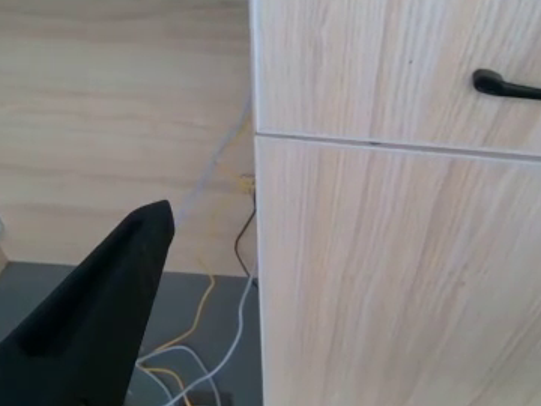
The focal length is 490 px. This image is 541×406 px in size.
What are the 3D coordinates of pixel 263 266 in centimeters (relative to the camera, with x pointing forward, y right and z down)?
(54.5, -0.6, 6.9)

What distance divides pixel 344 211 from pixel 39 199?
103.2 cm

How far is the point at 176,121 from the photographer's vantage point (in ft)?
3.501

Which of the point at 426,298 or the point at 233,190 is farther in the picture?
the point at 233,190

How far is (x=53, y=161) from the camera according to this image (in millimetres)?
1205

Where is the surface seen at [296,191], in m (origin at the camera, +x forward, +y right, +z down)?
(0.465, 0.025, -0.009)

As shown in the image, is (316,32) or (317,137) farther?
(317,137)

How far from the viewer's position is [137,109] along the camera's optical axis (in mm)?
1064

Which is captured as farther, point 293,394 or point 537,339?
point 293,394

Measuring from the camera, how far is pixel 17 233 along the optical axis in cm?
139.7

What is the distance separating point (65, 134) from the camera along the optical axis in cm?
114.4

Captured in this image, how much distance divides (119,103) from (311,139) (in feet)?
2.399

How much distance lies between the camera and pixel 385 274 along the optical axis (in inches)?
20.37

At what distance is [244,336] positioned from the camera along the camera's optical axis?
49.12 inches

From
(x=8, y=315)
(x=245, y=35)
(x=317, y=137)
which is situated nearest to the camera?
(x=317, y=137)

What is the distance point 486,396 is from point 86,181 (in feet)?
3.154

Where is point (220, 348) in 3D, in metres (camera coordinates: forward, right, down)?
(1.230, -0.118, 0.351)

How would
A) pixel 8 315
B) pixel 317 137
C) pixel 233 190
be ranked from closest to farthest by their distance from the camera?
1. pixel 317 137
2. pixel 233 190
3. pixel 8 315

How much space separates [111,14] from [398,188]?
2.288 feet

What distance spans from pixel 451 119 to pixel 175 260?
3.519 feet

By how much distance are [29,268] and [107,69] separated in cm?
68.2

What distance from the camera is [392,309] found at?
55.4 cm

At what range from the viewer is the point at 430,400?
675 mm
